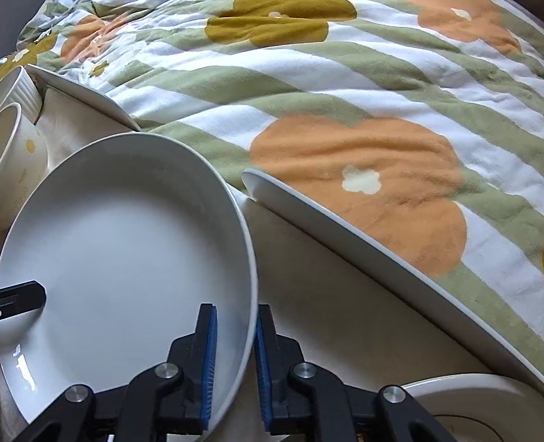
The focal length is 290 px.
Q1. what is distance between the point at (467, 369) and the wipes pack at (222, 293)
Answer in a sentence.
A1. There isn't a wipes pack in this view.

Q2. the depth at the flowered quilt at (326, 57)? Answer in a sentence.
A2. The depth is 16.2 in.

